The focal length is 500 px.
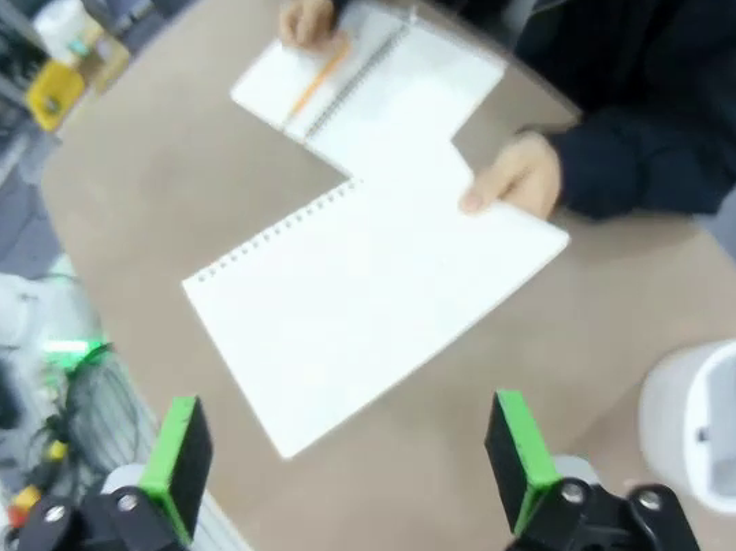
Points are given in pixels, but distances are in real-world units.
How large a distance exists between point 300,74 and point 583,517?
59.5 cm

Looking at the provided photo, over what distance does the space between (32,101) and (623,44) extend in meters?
2.06

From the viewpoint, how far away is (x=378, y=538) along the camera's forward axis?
455mm

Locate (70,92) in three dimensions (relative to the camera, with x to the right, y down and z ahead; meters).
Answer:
(-1.194, -0.733, 1.643)

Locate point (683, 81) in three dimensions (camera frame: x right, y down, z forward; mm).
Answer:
(297, -188, 381)

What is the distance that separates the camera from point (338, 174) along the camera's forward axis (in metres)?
0.54

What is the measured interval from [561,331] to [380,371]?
0.852ft

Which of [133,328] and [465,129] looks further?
[133,328]

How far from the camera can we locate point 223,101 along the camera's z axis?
604mm

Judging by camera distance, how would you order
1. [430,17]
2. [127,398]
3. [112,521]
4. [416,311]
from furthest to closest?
[127,398] > [430,17] > [416,311] > [112,521]

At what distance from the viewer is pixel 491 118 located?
0.51m

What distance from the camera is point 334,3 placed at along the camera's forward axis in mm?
527

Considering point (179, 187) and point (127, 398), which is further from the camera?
point (127, 398)

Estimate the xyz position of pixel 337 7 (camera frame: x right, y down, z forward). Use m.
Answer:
(-0.040, -0.322, 0.538)

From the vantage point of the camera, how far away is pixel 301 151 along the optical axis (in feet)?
1.83

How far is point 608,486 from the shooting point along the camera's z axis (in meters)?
0.41

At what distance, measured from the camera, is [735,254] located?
3.888 ft

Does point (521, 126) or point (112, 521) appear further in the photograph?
point (521, 126)

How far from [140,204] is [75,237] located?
0.13 m

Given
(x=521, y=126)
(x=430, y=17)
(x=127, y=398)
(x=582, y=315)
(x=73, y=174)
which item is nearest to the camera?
(x=582, y=315)

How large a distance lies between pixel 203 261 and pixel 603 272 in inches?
17.31

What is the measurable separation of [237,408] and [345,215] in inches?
11.48

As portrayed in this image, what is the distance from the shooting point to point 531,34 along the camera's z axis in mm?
520
